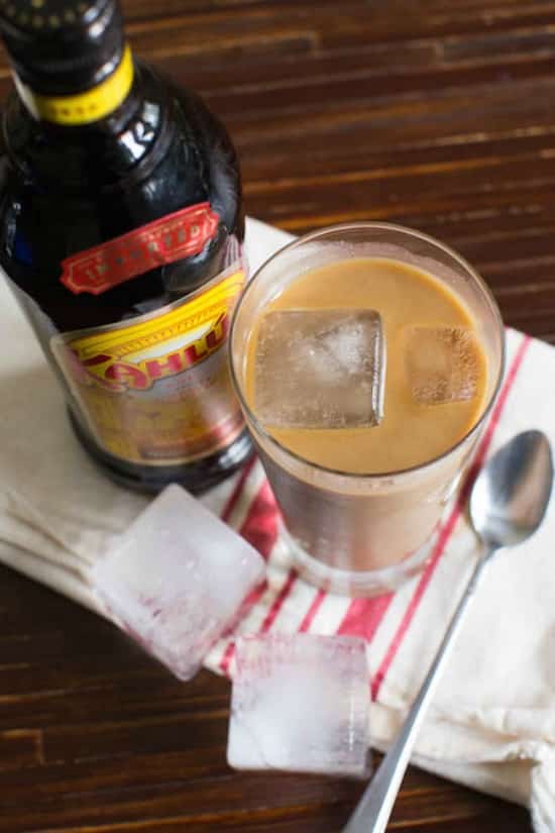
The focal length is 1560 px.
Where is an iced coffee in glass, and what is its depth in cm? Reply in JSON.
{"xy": [364, 393], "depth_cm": 50.3}
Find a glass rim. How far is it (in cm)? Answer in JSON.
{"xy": [397, 471], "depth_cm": 48.4}
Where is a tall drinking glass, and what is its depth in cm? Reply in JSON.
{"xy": [342, 501], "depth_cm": 50.9}
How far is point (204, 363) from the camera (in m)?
0.517
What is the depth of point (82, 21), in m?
0.410
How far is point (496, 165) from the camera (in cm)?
64.1
